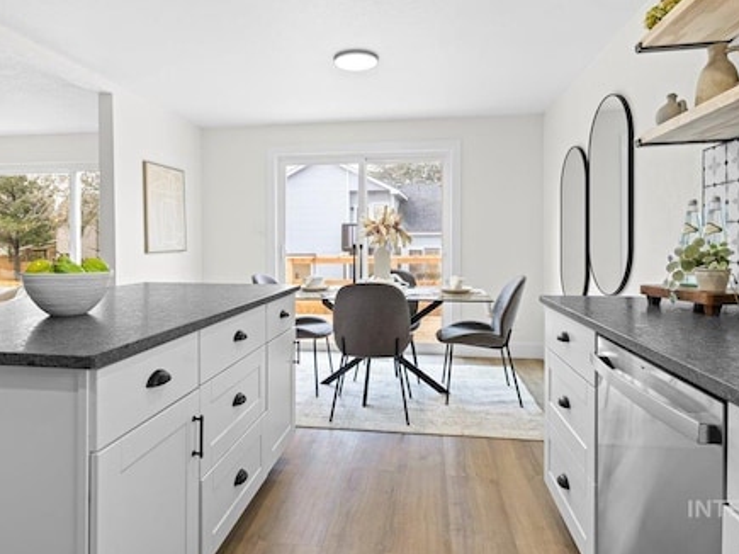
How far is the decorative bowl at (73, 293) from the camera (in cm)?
168.6
